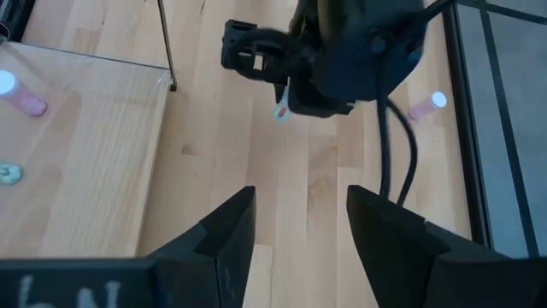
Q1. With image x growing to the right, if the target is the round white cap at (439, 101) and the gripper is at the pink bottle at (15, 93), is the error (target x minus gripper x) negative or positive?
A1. positive

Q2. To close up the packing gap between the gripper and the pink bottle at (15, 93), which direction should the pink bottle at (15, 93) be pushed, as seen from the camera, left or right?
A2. right

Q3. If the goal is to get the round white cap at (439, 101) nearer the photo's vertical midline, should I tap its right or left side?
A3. right

